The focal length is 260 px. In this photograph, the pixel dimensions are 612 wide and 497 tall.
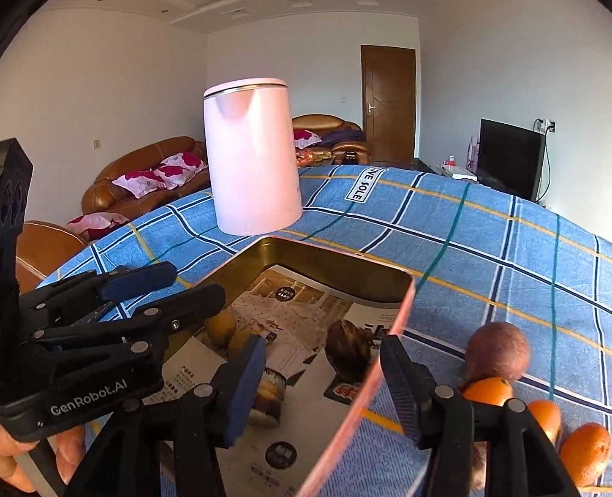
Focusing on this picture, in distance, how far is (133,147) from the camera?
8.210 ft

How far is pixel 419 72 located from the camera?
3.20 metres

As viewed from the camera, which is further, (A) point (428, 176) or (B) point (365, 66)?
(B) point (365, 66)

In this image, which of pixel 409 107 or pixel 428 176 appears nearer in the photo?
pixel 428 176

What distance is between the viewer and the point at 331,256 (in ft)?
0.74

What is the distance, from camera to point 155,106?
8.848 ft

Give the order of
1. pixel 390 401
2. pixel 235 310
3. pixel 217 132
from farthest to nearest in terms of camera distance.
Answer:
pixel 217 132
pixel 235 310
pixel 390 401

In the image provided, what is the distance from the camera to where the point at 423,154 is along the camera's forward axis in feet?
11.85

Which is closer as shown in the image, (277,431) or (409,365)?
(409,365)

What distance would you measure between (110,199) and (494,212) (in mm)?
2432

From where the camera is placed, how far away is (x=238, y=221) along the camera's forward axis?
35.6cm

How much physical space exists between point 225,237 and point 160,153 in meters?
2.90

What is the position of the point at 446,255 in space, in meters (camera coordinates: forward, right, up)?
(0.276, 0.166, -0.005)

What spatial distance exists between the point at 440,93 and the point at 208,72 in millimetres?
3630

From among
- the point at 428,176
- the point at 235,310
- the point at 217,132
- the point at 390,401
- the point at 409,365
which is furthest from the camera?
the point at 428,176

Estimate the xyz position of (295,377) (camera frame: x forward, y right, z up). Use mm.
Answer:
(164, -9, -89)

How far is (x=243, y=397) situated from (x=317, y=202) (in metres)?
0.37

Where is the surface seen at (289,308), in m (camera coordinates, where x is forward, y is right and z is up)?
(0.225, -0.014, -0.053)

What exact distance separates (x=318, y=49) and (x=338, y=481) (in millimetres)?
4527

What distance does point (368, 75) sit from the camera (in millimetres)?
3377

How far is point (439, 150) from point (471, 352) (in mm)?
3560

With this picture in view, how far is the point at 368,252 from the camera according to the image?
29.3 cm

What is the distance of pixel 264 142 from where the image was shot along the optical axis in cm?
31.1
